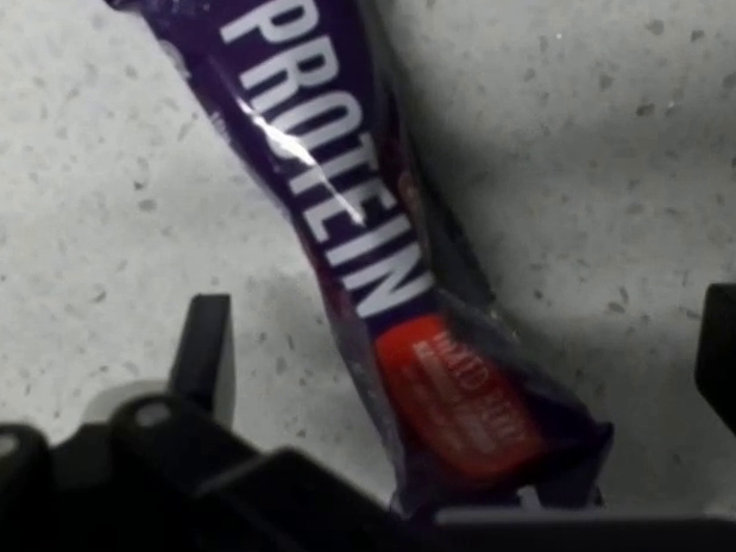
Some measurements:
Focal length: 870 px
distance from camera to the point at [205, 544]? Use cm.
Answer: 9.8 centimetres.
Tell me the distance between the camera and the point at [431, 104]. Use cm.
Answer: 17.1 centimetres.
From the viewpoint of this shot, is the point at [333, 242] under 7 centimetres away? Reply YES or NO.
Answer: NO.
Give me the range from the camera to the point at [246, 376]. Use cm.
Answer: 19.0 centimetres.
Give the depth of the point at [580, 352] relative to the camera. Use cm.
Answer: 18.8 centimetres.
